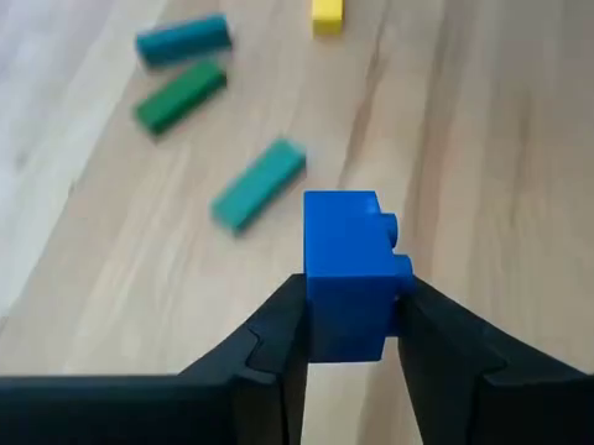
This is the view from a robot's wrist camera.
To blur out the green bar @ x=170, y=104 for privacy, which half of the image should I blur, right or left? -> left
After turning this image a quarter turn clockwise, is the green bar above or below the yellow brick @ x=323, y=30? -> above
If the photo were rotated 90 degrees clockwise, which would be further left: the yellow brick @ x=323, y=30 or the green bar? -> the green bar
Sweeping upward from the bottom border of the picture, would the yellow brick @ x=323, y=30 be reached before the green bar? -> no
